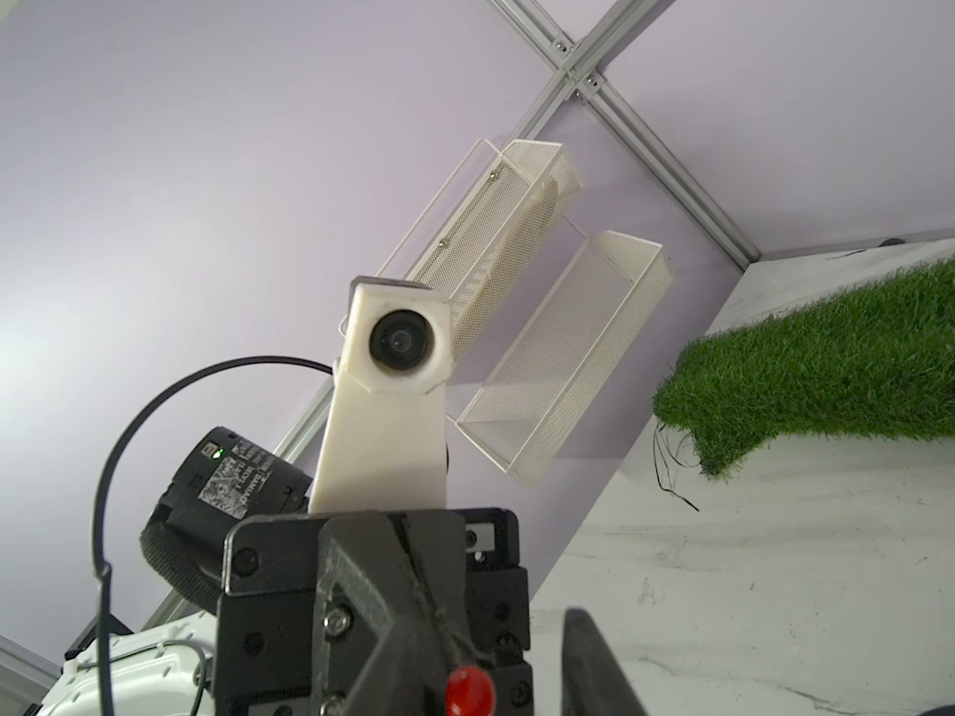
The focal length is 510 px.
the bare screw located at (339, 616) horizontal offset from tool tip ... left 4.1 cm
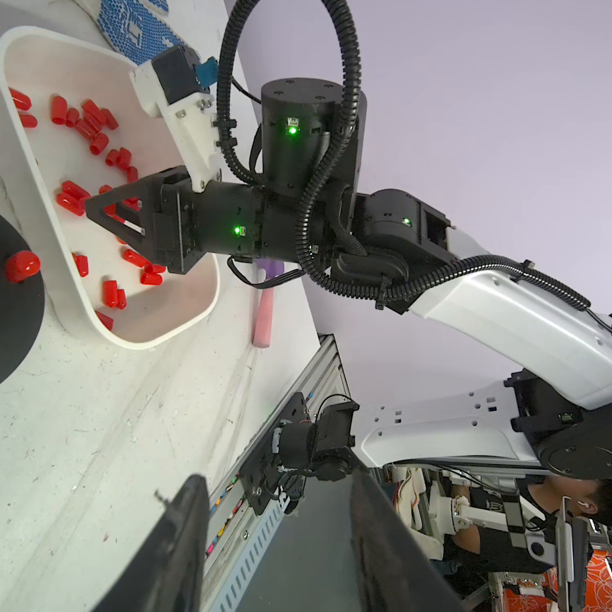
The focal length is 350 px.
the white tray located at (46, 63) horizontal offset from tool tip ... left 20.3 cm
